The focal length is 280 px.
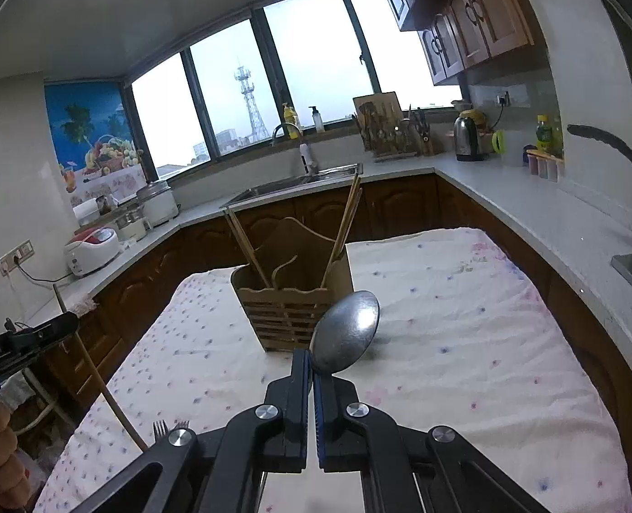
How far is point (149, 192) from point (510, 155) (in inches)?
82.39

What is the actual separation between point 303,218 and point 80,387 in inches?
51.01

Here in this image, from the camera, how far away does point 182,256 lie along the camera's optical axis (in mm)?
1550

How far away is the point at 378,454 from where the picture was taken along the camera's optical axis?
57 mm

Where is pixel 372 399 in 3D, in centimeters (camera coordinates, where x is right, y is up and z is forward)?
(6.7, -16.3, 28.8)

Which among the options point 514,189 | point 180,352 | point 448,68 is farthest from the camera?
point 448,68

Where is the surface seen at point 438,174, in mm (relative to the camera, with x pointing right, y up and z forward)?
(543, 372, 1119)

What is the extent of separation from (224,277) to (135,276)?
2.620ft

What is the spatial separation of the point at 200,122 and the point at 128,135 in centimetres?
70.9

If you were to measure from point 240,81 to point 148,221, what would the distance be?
1314 mm

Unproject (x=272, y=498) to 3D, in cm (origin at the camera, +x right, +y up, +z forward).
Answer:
(-4.1, -23.5, 19.4)

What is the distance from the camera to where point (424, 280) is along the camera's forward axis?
1.550 feet

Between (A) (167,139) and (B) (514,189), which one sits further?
(A) (167,139)

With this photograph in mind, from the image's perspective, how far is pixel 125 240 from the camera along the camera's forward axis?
4.629ft

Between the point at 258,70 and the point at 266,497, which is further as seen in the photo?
the point at 258,70

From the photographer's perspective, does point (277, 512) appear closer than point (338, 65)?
Yes

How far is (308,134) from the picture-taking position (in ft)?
6.05

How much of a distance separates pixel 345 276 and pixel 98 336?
111.5 centimetres

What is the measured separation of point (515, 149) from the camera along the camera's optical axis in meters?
0.93

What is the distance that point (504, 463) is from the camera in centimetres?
16.1

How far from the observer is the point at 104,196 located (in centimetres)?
155.3

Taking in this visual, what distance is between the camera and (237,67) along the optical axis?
182.5cm

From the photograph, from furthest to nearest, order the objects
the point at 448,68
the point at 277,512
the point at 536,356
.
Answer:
the point at 448,68, the point at 536,356, the point at 277,512
